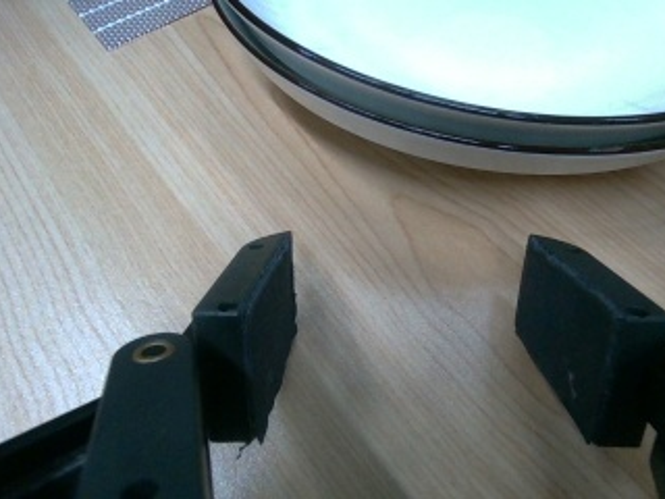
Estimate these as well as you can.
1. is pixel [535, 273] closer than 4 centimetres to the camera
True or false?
False
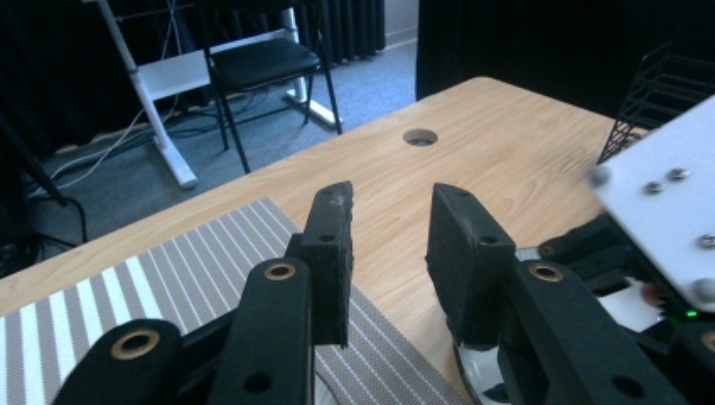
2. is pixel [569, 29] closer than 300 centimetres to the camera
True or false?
True
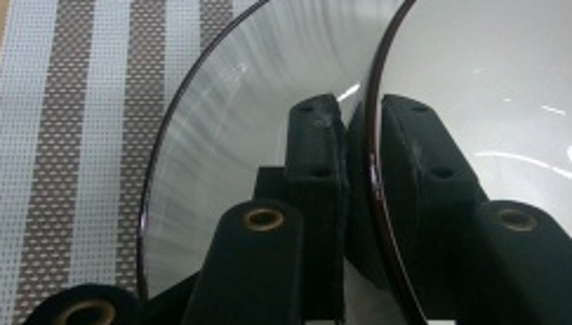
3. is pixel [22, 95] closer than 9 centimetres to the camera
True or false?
False
